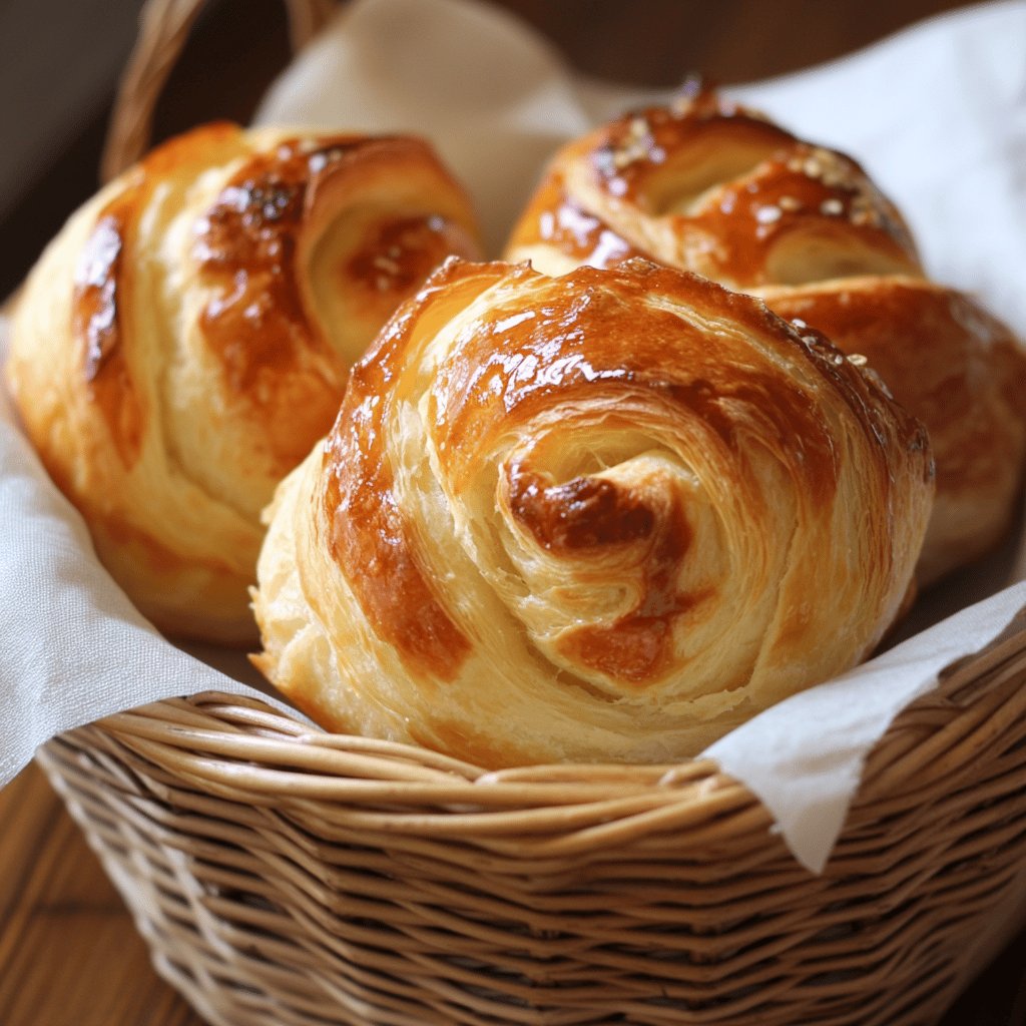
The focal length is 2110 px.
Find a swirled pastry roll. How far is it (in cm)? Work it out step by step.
Pixel: (588, 522)
Edges: (260, 584), (927, 456)
Apparent span = sqrt((927 - 260)^2 + (584 - 456)^2) = 679 px
True span ≈ 10.0 cm
Distance = focal length * true span / apparent span = 2110 * 10.0 / 679 = 31.1 cm
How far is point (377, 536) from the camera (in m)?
0.31
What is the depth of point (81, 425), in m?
0.37
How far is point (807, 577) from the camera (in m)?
0.31
